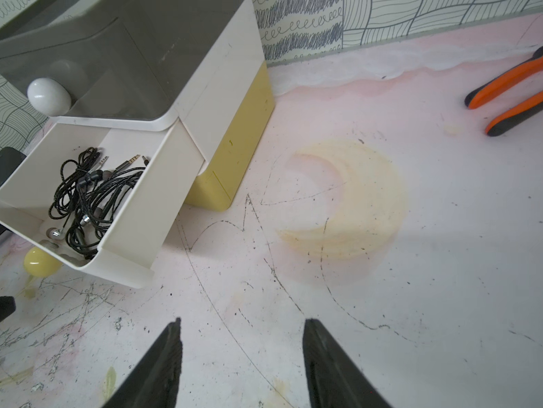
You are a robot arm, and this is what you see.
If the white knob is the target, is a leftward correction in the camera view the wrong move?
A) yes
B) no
B

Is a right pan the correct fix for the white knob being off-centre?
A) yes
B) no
B

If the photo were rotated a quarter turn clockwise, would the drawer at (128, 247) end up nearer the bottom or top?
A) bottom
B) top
B

